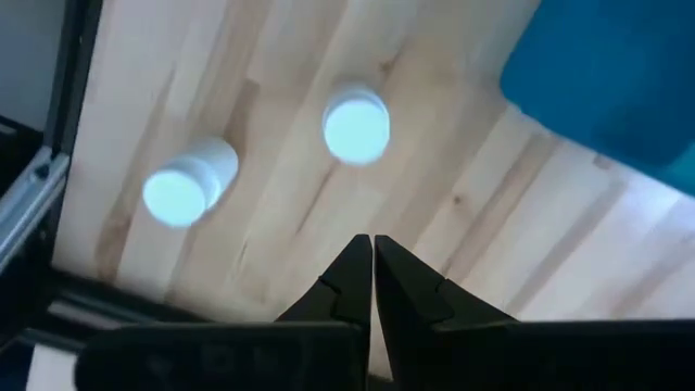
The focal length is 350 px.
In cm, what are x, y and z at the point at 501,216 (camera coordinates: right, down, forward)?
(12.9, 2.0, 29.1)

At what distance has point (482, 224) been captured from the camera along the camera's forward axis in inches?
11.57

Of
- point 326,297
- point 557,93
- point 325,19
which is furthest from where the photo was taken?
point 557,93

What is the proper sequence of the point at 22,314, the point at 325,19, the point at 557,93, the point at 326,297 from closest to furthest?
the point at 326,297 → the point at 325,19 → the point at 557,93 → the point at 22,314

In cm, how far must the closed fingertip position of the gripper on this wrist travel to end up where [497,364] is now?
7.0

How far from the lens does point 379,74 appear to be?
244 millimetres

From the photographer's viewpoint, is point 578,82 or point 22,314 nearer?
point 578,82

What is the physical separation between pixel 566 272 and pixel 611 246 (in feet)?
0.142

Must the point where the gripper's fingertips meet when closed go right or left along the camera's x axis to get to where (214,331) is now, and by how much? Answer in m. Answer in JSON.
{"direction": "left", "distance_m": 0.023}

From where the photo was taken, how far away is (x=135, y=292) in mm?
315

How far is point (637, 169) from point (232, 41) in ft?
1.052

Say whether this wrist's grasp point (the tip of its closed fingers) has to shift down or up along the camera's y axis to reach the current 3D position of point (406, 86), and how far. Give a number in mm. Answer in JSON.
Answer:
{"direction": "up", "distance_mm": 93}

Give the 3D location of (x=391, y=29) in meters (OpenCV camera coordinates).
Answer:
(0.030, -0.108, 0.233)

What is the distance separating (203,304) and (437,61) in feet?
0.936

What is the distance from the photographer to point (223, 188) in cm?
23.3

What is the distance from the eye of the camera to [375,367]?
0.351 metres

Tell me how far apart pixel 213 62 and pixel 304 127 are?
0.247 ft

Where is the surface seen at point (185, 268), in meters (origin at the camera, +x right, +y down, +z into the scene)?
(-0.140, 0.067, 0.306)

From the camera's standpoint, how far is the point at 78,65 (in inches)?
9.30

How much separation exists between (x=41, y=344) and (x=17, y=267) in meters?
0.068

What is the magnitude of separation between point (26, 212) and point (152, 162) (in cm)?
9.2

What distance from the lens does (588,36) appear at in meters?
0.236

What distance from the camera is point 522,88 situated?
249 millimetres

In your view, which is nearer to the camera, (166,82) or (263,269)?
(166,82)

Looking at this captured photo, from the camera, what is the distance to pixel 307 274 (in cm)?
31.1

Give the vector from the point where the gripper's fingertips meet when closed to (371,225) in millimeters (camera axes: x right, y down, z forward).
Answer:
(11, 9, 183)

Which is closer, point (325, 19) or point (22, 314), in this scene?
point (325, 19)
